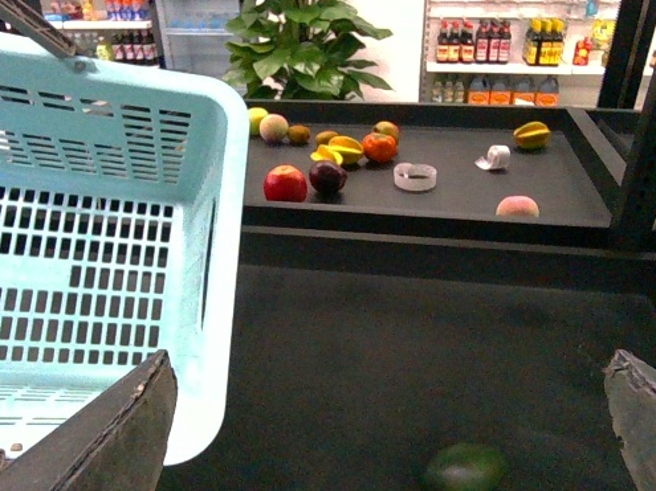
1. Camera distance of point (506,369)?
~70.4 centimetres
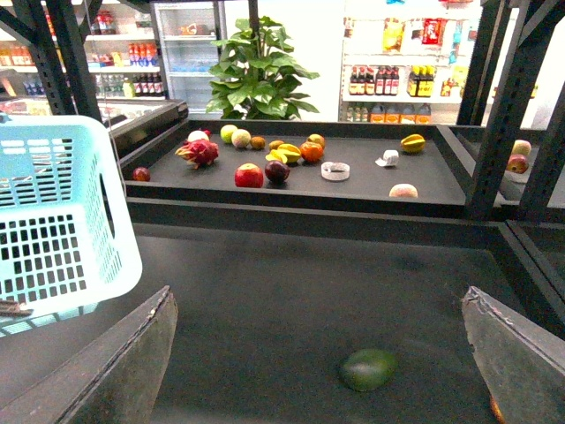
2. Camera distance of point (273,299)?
~71.7 centimetres
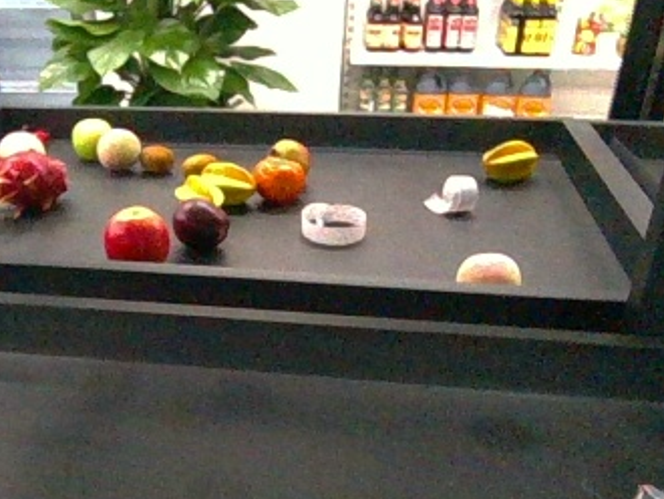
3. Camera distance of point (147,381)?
~87.0 centimetres
